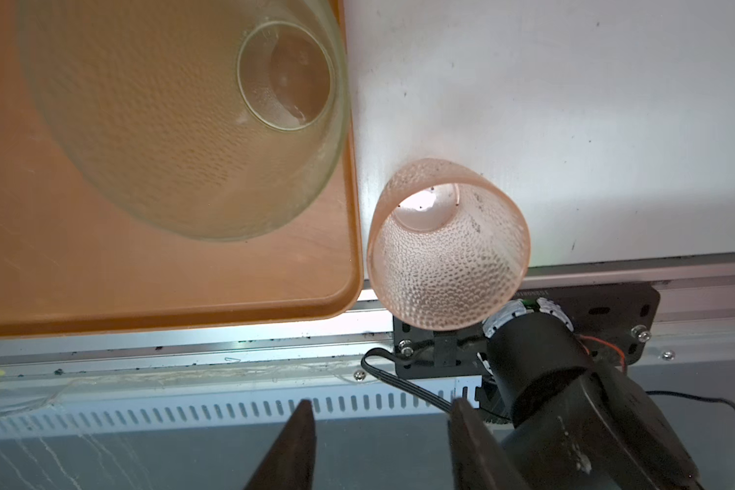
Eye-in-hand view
Quick one: fingertip distance to the pink tumbler seen at x=446, y=251? Round it. Say it as you would aloud.
thirteen centimetres

Is the tray seen at x=3, y=268 positioned to the left or right of the gripper in this frame?
left

What is the depth gap between the gripper fingertips and the tray seen at x=3, y=268, along the approach direction only? Round it. Say it as you would aloud.
fourteen centimetres

